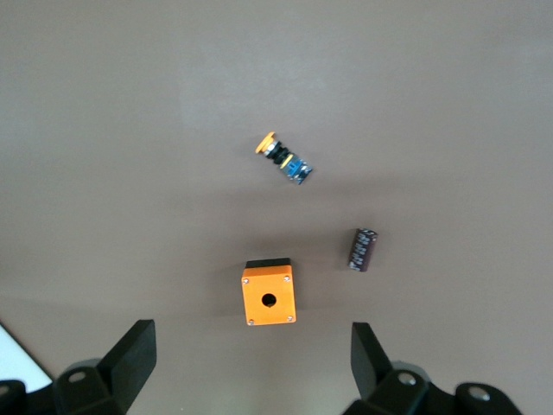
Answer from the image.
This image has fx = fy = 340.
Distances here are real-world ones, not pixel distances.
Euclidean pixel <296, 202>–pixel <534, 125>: 36.3 cm
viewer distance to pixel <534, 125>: 48.2 cm
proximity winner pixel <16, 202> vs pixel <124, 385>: pixel <124, 385>
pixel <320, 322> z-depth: 56.0 cm
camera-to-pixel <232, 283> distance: 54.5 cm
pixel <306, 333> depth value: 56.6 cm
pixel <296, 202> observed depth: 51.2 cm
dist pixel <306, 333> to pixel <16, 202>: 50.8 cm
